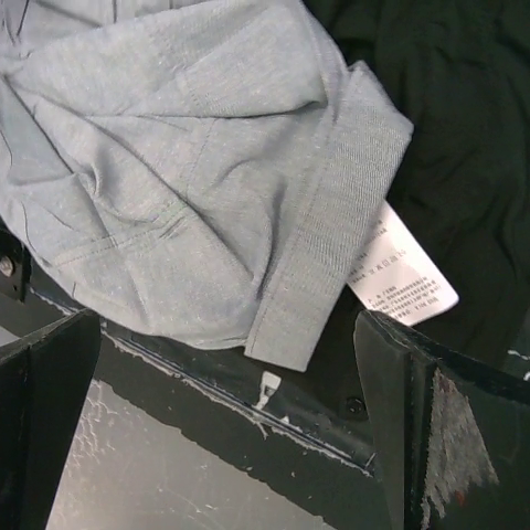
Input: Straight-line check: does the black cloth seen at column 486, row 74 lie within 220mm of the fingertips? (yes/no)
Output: yes
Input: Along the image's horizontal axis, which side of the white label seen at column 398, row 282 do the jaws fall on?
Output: left
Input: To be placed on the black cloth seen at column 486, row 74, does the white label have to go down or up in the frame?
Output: up
